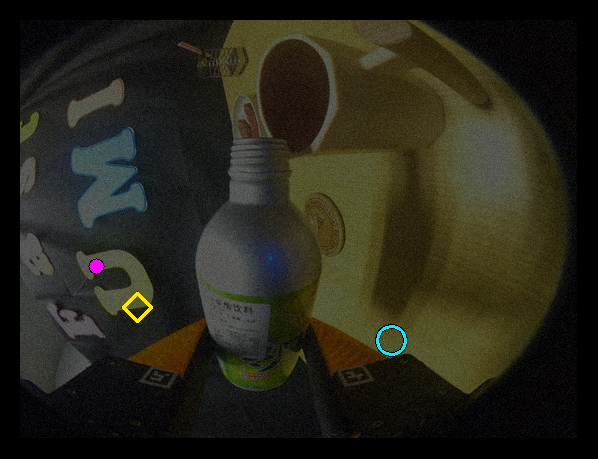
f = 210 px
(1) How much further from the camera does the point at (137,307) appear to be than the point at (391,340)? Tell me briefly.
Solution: 14.1 inches more distance.
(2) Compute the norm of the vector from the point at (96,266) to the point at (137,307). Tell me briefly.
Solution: Straight line: 9.8 inches.
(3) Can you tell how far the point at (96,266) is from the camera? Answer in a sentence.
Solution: It's about 19.5 inches away.
